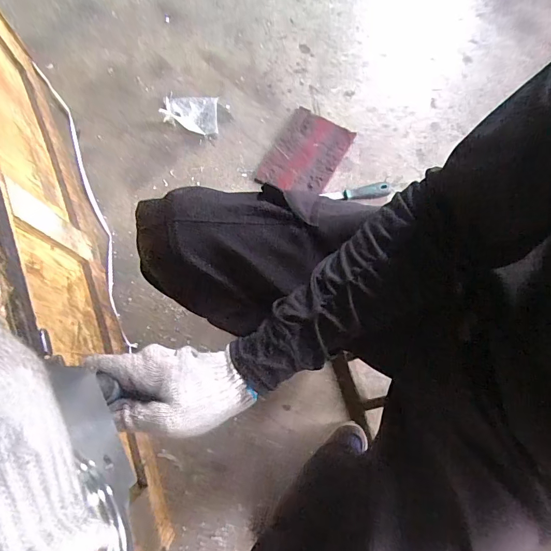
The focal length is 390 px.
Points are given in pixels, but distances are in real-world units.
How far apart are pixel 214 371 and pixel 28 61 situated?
95.4 centimetres

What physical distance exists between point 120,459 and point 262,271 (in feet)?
0.658

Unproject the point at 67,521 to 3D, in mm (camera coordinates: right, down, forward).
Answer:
(-61, 73, 115)

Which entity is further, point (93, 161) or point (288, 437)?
point (93, 161)

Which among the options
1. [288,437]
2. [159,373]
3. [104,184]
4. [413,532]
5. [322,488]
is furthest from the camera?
[104,184]

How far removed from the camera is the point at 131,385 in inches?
12.23

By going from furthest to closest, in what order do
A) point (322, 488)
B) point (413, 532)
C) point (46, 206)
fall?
point (46, 206)
point (322, 488)
point (413, 532)

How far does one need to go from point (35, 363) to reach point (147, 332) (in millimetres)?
666

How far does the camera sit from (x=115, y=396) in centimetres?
30.4

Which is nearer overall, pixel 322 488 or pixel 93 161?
pixel 322 488

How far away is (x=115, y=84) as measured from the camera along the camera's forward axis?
3.075 feet

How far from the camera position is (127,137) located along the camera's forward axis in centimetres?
89.5

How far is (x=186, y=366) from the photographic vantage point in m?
0.316

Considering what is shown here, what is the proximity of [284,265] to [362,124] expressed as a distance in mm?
634

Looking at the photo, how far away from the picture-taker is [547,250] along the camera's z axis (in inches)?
11.67

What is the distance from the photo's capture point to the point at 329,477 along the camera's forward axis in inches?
20.83

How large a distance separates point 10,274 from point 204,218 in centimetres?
17.0

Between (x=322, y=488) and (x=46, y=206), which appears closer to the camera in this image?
(x=322, y=488)

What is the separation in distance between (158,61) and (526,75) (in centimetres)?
84.8

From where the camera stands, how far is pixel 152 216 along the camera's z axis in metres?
0.385

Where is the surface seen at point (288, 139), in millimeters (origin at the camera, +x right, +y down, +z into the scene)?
(30, -311, 892)

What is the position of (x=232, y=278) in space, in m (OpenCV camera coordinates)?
(-0.042, 0.003, 0.383)

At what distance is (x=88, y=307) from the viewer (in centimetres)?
69.8
